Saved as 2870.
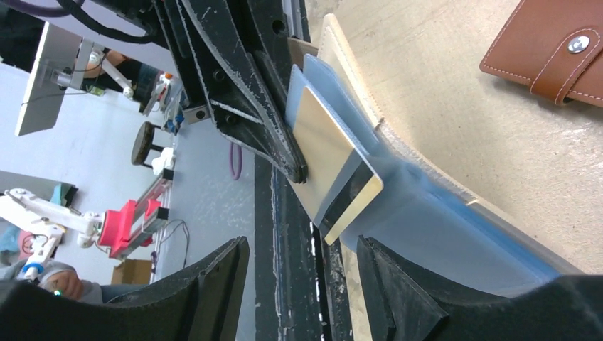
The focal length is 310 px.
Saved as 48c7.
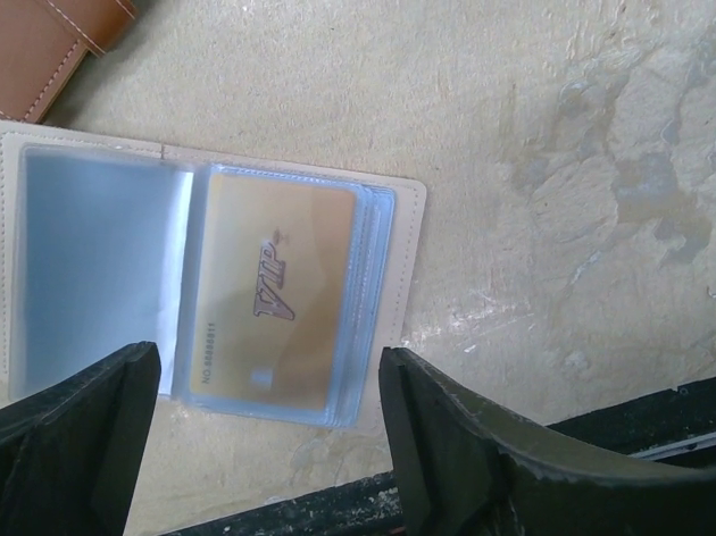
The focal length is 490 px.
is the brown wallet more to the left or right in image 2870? right
